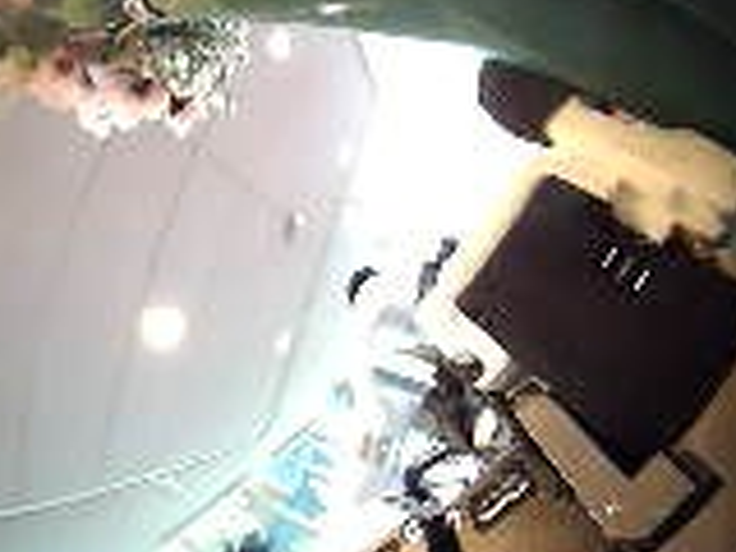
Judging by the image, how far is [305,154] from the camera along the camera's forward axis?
127.80 inches

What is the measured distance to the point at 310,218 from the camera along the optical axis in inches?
140.12

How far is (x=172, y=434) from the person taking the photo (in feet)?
6.932

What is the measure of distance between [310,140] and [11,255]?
2768 millimetres

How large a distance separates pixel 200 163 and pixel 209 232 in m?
0.471

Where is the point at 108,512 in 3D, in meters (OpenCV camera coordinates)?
(-1.649, 1.556, 1.558)

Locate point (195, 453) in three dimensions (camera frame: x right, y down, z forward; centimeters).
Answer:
(-136.2, 143.6, 237.4)

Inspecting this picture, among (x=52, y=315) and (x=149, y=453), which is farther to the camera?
(x=149, y=453)

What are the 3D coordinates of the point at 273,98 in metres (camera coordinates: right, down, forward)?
(-0.736, -1.471, 2.622)

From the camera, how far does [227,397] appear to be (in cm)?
269.7

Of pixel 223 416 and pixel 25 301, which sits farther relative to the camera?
pixel 223 416

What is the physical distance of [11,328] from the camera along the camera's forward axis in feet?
3.243

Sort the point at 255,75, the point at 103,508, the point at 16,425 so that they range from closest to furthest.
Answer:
the point at 16,425 < the point at 103,508 < the point at 255,75

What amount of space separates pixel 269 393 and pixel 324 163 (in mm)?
2492

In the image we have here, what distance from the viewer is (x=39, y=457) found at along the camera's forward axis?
43.60 inches

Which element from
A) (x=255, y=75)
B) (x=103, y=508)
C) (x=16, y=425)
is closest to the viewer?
(x=16, y=425)

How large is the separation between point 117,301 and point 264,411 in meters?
2.179

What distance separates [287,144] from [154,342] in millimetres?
1996

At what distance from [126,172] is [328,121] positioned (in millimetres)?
2503

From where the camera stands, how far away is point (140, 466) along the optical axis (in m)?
1.818

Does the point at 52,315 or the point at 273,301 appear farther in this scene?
the point at 273,301

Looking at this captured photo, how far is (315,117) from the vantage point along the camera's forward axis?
3278 mm

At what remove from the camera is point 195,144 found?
1.924m
